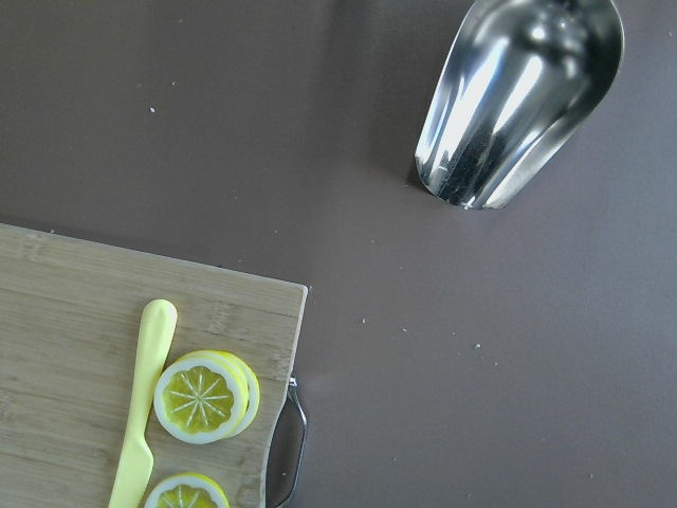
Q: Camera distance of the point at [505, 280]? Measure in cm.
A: 33.6 cm
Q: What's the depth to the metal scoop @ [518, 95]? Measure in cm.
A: 30.6 cm
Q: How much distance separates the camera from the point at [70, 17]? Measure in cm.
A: 33.6 cm
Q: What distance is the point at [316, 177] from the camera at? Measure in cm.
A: 33.7 cm
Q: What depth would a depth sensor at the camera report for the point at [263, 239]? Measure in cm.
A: 33.9 cm
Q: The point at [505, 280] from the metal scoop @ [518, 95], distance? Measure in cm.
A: 12.2 cm
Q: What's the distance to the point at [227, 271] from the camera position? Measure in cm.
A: 32.8 cm
